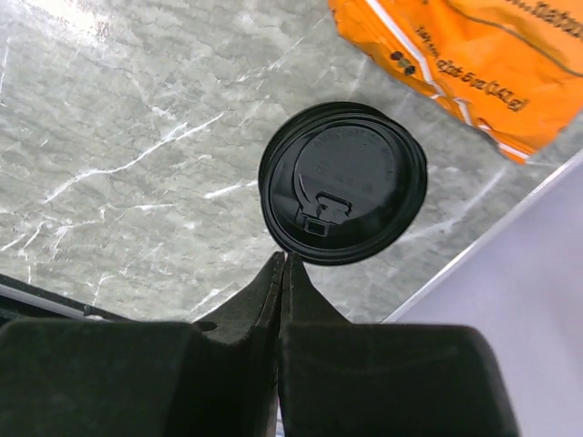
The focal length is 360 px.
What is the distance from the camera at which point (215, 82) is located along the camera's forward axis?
0.197 metres

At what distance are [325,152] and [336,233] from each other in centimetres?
5.2

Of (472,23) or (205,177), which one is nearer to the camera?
(472,23)

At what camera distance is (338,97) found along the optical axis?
0.679ft

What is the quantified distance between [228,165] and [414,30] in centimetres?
12.8

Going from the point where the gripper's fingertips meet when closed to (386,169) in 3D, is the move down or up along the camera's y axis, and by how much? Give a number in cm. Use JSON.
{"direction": "up", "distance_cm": 4.5}

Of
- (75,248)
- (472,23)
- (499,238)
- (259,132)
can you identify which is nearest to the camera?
(472,23)

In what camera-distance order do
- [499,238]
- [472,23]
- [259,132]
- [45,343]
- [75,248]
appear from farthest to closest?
[499,238], [75,248], [259,132], [472,23], [45,343]

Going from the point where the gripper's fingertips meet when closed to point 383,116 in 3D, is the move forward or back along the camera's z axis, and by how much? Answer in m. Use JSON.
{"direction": "forward", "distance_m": 0.038}

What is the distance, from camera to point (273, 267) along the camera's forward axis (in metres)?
0.125

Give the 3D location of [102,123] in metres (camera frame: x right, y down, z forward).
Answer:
(-0.112, -0.053, 0.204)

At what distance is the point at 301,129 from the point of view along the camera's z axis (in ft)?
0.597

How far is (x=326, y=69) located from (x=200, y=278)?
17.6 centimetres

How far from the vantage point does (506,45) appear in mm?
182

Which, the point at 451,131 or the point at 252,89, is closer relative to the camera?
the point at 252,89

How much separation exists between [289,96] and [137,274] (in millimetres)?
174

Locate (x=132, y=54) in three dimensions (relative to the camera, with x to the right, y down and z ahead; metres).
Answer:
(-0.087, -0.085, 0.186)

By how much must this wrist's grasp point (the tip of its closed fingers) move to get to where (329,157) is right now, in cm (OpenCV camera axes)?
(2.2, -5.0, 4.2)

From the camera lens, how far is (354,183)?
202mm

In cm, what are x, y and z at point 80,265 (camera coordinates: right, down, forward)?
(-15.9, 3.6, 25.9)

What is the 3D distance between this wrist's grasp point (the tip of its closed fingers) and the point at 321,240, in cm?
6.8

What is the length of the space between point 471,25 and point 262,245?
18.3 cm

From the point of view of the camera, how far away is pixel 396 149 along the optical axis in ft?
0.635

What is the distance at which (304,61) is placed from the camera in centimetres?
19.4

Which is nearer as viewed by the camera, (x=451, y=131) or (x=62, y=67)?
(x=62, y=67)

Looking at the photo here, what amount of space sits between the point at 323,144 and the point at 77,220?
17.4cm

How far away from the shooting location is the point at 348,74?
0.656ft
